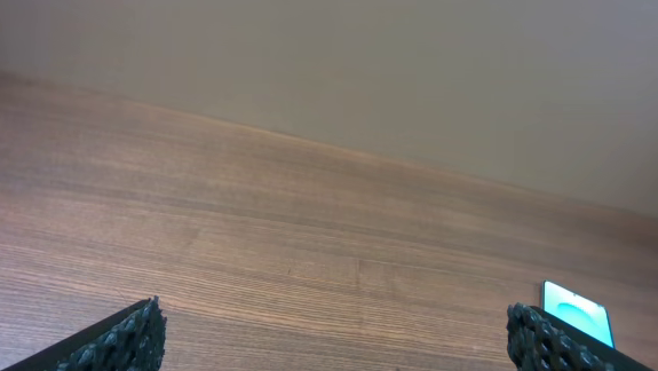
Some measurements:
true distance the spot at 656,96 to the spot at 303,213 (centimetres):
60.8
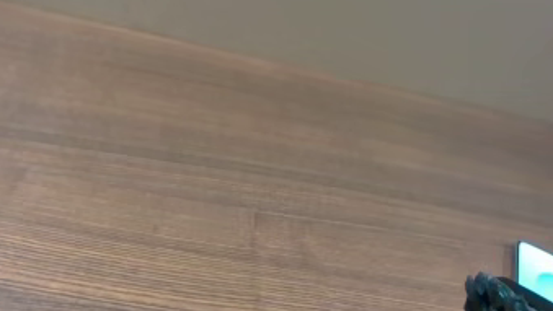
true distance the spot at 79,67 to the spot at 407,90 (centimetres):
39.8
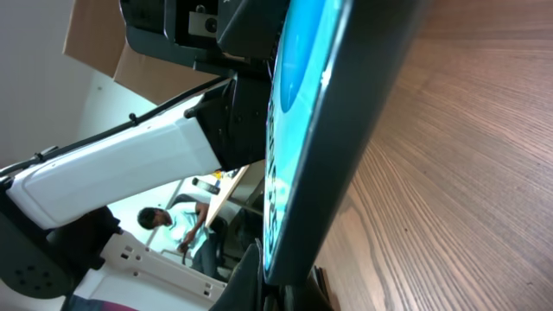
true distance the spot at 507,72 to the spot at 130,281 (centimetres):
54.7
